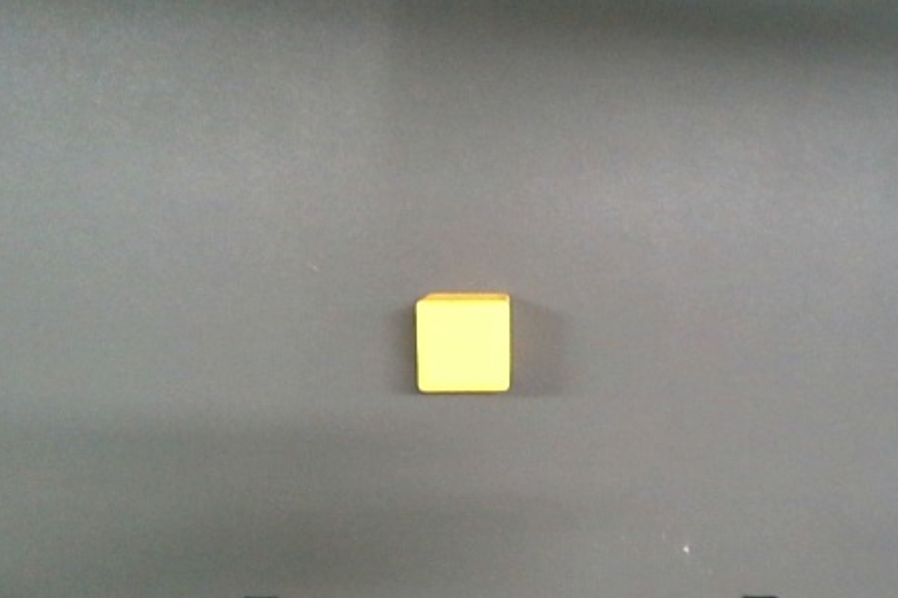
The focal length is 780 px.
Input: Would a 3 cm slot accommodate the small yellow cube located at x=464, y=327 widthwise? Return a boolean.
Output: false
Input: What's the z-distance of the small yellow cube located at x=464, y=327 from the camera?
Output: Maybe 421 mm.
